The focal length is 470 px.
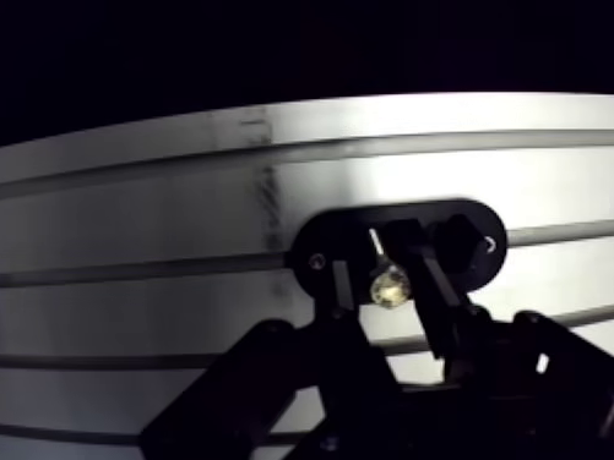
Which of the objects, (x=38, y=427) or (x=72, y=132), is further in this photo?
(x=38, y=427)

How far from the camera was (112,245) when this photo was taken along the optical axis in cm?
22.3

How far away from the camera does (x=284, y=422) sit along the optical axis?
0.236 meters

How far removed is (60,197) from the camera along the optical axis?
0.720 feet

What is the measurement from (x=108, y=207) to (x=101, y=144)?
0.104 ft

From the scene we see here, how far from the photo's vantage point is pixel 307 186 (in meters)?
0.219

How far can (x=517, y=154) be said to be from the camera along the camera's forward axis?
0.217 m

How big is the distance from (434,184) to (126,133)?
151 mm

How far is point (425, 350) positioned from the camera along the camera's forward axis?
233 millimetres

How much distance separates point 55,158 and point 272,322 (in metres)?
0.160

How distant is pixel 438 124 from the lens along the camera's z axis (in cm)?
21.5

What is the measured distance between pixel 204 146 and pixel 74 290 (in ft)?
0.341

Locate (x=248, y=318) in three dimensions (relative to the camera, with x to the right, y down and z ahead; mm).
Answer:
(-29, 44, 228)

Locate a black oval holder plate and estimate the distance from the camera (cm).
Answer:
(487, 224), 21.3 cm

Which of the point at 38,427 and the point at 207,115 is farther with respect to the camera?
the point at 38,427

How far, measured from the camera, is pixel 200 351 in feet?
0.755

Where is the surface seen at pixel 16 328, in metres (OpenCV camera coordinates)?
(-0.167, 0.056, 0.229)
